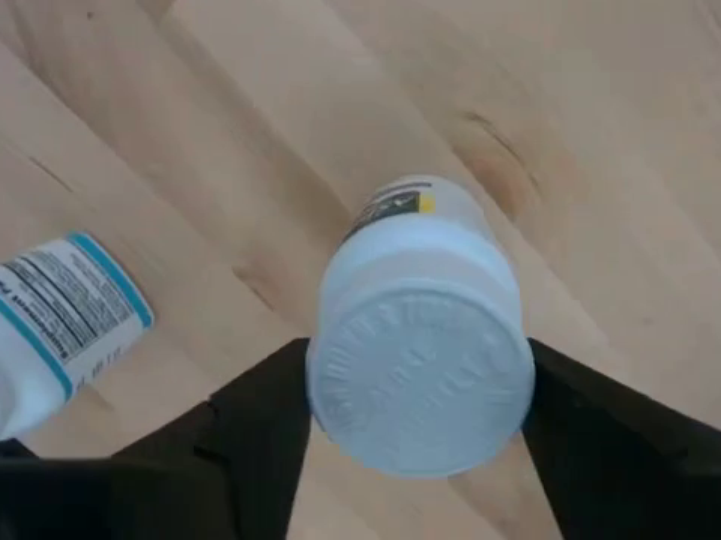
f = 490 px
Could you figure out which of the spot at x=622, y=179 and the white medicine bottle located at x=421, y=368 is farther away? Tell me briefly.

I'd go with the spot at x=622, y=179.

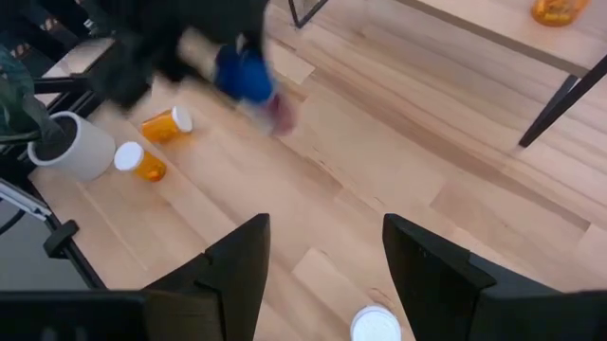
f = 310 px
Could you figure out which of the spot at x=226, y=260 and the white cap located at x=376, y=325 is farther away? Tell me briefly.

I'd go with the white cap located at x=376, y=325.

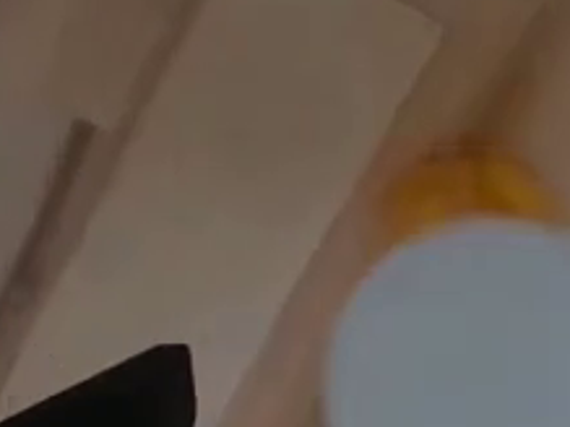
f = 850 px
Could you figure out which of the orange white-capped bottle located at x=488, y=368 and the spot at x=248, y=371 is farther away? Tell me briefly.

I'd go with the spot at x=248, y=371.

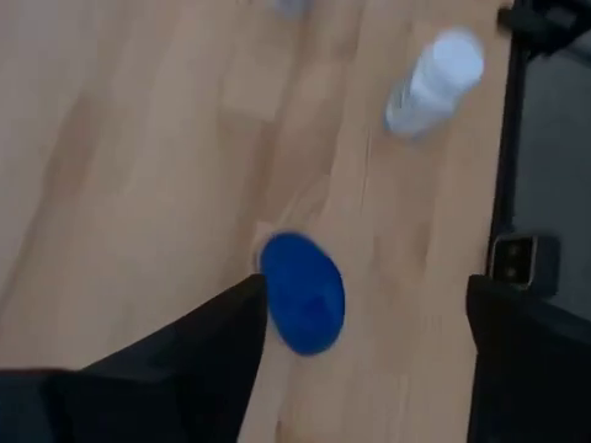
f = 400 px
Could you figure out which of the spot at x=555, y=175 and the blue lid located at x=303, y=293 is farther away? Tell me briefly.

I'd go with the spot at x=555, y=175.

